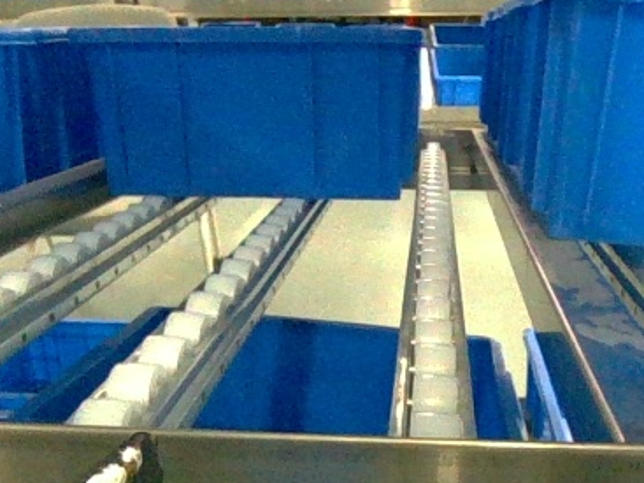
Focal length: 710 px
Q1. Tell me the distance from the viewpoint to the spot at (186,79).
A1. 72.2 cm

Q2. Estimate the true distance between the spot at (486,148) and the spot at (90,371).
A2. 52.8 cm

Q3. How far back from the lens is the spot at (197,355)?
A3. 40.7 cm

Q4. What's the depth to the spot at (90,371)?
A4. 77.0 cm

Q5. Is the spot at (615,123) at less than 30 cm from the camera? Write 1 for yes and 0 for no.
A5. 0

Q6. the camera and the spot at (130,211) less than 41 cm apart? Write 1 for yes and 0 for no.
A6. 0

